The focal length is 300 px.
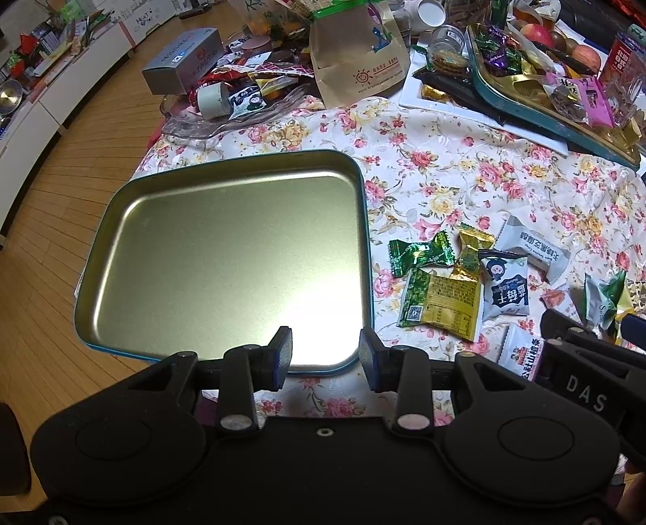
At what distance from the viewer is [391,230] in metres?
0.272

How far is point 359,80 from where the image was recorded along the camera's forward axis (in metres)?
0.312

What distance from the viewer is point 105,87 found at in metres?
1.185

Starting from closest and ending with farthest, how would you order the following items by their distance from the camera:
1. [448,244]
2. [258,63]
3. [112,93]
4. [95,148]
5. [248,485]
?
[248,485]
[448,244]
[258,63]
[95,148]
[112,93]

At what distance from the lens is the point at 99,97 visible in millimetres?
1140

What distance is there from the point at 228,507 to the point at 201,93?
406mm

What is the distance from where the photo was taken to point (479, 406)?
0.198 feet

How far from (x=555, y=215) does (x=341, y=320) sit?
0.836 ft

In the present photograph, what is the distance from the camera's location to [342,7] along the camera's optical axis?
25.2 cm

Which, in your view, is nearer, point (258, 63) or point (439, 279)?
point (439, 279)

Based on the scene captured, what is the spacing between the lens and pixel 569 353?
0.279ft

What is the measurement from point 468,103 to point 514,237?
195 millimetres

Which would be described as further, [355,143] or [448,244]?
[355,143]

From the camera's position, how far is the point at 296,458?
51 millimetres

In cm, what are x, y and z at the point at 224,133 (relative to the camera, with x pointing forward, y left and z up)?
(33.0, 12.4, 15.9)

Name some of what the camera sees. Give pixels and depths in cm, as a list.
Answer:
- empty metal tin (226,258): 27.8 cm
- grey box (184,60): 32.5 cm

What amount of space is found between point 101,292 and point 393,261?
31.6 cm

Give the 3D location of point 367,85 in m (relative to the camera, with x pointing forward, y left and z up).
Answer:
(0.317, -0.050, 0.215)
